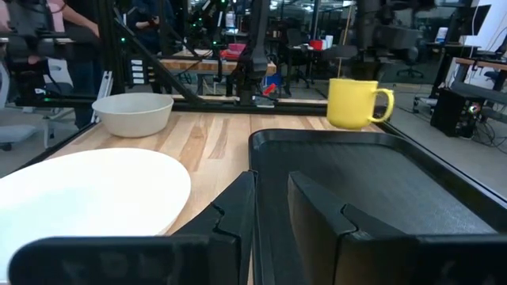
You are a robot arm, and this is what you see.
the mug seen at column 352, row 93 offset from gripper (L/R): 0.165 m to the right.
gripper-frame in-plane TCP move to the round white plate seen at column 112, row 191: 0.218 m to the left, then 0.143 m down.
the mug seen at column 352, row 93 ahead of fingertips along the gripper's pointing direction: 0.361 m.
